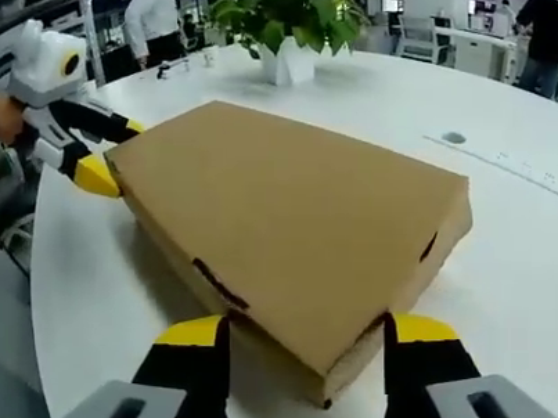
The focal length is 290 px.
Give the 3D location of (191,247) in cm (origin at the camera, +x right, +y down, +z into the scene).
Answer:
(-4.4, 2.0, 14.3)

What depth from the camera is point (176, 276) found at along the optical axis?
24.8 cm

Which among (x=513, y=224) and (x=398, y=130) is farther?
(x=398, y=130)

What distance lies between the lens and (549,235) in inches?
8.25

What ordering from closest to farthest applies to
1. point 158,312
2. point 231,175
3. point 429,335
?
point 429,335
point 231,175
point 158,312

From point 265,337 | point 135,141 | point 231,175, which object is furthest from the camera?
point 135,141

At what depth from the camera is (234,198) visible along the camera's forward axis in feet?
0.556

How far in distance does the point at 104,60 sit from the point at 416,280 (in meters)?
2.845

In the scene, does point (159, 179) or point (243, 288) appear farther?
point (159, 179)

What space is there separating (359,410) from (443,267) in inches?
5.46

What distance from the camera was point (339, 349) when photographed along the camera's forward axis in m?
0.091

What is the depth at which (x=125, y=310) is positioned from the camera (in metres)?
0.220

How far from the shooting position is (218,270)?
0.129 meters

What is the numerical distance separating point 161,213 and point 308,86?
23.52 inches

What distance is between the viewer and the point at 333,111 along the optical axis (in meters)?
0.515

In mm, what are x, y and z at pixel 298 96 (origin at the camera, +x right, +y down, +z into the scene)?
(40, -248, 608)

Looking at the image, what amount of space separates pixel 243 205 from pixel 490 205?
27.4cm

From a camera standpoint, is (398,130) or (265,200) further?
(398,130)

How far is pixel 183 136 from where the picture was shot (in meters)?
0.256

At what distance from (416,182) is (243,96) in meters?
0.592

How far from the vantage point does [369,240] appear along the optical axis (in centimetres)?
12.9

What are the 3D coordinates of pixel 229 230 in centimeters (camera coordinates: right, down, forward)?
(-2.6, 1.1, 14.9)

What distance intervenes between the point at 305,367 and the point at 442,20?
5.477m
